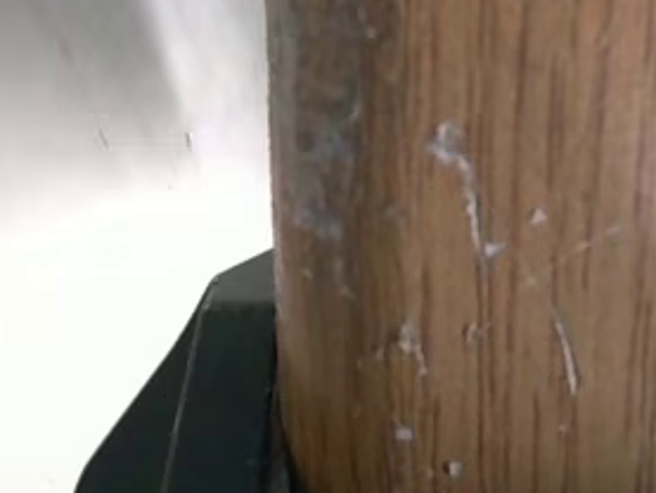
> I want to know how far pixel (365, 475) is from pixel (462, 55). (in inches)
Looks like 1.1 inches.
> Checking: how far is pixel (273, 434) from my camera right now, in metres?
Depth: 0.069 metres.
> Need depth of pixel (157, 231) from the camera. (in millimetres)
Depth: 192 millimetres.
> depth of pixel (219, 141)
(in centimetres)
About 21.3 centimetres.
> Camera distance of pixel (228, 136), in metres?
Its depth is about 0.217 metres.
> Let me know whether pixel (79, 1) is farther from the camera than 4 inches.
yes
